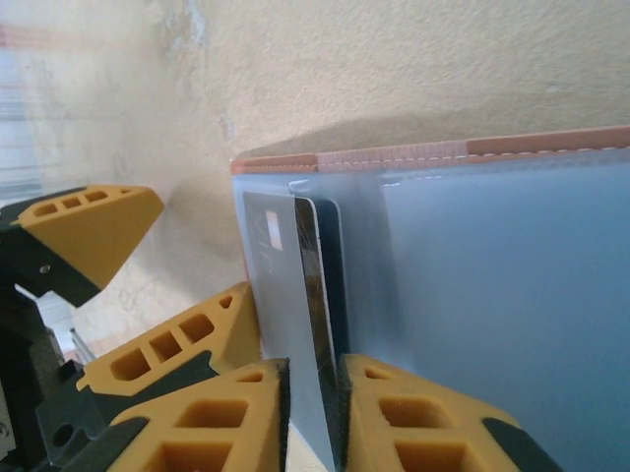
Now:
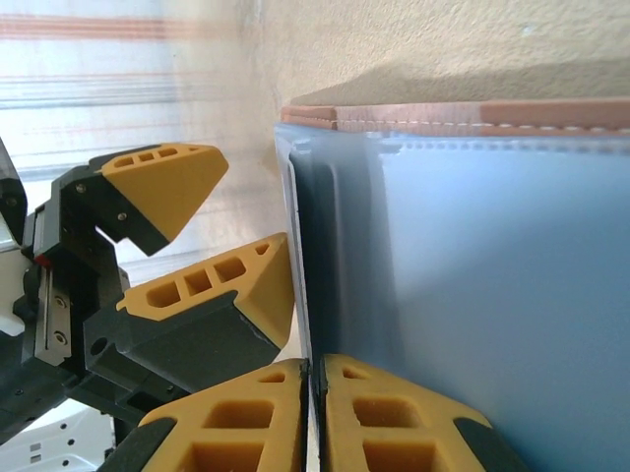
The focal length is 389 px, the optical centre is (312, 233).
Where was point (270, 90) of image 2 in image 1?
[214, 116]
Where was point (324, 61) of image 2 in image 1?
[304, 92]
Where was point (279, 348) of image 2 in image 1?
hidden
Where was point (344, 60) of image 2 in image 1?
[333, 94]
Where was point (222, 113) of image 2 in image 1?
[125, 136]
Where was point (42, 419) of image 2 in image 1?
out of view
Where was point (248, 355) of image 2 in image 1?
hidden
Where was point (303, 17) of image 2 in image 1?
[273, 48]
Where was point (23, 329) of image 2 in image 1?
out of view
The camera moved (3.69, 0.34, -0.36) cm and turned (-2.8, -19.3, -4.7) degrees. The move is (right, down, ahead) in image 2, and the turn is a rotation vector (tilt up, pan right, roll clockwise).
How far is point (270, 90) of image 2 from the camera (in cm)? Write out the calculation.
Same point in image 1: (214, 116)
Lens distortion: small
With the camera's turn undone = (214, 116) rotated by (2.8, 19.3, 4.7) degrees = (357, 95)
Disparity in x = 357 - 270 = 87 px
Pixels from centre = 357 - 312 = 45 px
Depth = (focal length * move right - pixels from centre * move ahead) / disparity = (389 * 3.69 - 45 * (-0.36)) / 87 = (1435.41 - (-16.2)) / 87 = 1451.61 / 87 = 16.7 cm
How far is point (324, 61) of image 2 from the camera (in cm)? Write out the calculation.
Same point in image 1: (304, 92)
Lens distortion: small
With the camera's turn undone = (304, 92) rotated by (2.8, 19.3, 4.7) degrees = (454, 66)
Disparity in x = 454 - 324 = 130 px
Pixels from centre = 454 - 312 = 142 px
Depth = (focal length * move right - pixels from centre * move ahead) / disparity = (389 * 3.69 - 142 * (-0.36)) / 130 = (1435.41 - (-51.12)) / 130 = 1486.53 / 130 = 11.4 cm
